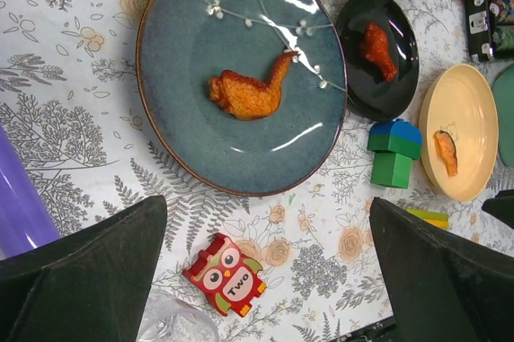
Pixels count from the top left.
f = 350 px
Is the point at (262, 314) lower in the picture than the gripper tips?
Yes.
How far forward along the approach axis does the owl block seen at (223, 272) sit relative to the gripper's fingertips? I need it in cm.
That'd be 4 centimeters.
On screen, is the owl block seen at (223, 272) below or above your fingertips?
In the picture, the owl block seen at (223, 272) is below the fingertips.
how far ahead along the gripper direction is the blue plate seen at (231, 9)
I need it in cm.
Roughly 22 centimeters ahead of the tips.
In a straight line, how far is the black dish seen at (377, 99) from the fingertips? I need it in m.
I estimate 0.32 meters.
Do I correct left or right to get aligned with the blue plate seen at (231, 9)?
Easy: left.
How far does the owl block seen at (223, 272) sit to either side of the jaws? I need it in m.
Just about 0.04 meters to the left.
